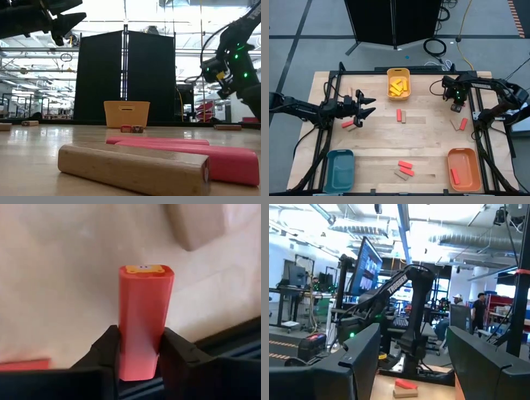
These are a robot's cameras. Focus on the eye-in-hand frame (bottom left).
What would you say the width of the red block at [143, 318] is?
Answer:
0.022 meters
please estimate depth for the red block at [143, 318]
Answer:
0.082 meters
